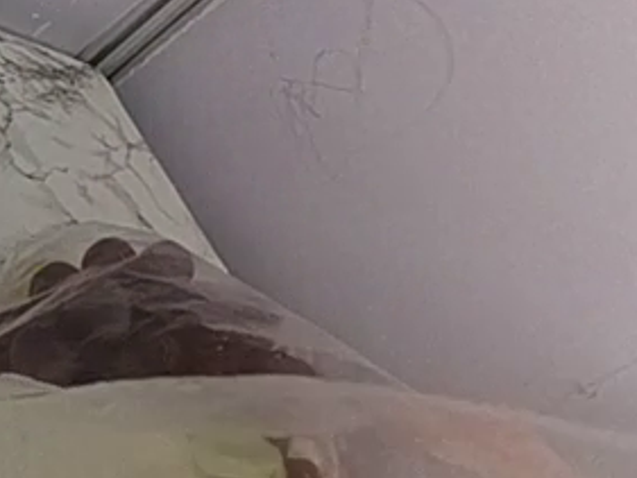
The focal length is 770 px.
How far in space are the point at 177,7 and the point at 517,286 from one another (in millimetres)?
360

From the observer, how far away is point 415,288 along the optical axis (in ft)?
1.918

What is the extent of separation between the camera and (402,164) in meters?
0.594

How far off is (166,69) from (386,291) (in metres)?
0.268

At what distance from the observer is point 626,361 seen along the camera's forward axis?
1.784 feet

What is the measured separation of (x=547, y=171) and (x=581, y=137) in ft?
0.124

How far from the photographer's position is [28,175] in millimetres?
401

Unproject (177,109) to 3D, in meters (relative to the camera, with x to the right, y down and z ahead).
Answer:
(-0.118, -0.111, 0.641)

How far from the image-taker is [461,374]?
1.875 feet

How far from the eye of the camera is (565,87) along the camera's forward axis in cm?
56.8

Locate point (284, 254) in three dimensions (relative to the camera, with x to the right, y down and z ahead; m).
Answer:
(-0.027, 0.013, 0.611)

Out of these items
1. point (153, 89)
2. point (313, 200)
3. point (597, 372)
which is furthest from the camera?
point (153, 89)

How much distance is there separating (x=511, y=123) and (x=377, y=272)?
0.156 meters

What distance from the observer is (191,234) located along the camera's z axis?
0.565 meters

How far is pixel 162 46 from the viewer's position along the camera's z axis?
64.8 centimetres

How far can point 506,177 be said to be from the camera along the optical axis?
1.884ft

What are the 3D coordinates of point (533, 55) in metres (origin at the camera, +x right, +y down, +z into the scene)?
(0.170, -0.143, 0.575)

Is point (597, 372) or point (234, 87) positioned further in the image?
point (234, 87)

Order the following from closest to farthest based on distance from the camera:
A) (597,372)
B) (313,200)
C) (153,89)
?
(597,372)
(313,200)
(153,89)

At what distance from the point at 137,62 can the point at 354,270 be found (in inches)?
10.44

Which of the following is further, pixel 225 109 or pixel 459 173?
pixel 225 109

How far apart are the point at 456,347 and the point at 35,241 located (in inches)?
13.17

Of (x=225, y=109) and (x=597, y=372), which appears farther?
(x=225, y=109)
